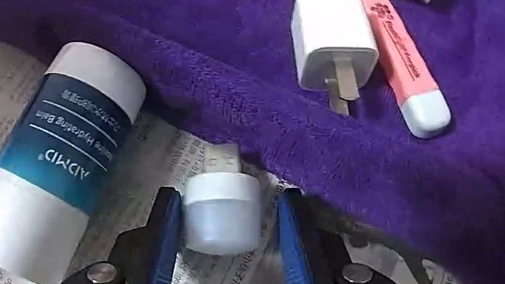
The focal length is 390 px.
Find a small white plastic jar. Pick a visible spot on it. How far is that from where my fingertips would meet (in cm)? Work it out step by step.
Where the fingertips would meet: pixel (233, 207), depth ≈ 12.9 cm
Small white plastic jar: pixel (222, 216), depth ≈ 10.0 cm
Forward = object depth - fingertip depth = 10.0 - 12.9 = -2.9 cm
Right of the fingertips ≈ -0.3 cm
Down from the fingertips ≈ -0.6 cm
Total distance = √(forward² + right² + down²) = √((-2.9)² + (-0.3)² + (-0.6)²) = 3.0 cm
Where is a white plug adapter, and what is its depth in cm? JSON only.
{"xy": [332, 44], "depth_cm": 12.1}
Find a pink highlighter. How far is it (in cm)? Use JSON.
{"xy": [395, 44], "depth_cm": 14.0}
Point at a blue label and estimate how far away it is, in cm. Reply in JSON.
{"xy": [57, 158], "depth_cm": 10.0}
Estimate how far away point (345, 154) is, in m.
0.100
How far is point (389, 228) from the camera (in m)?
0.113
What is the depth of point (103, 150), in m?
0.110
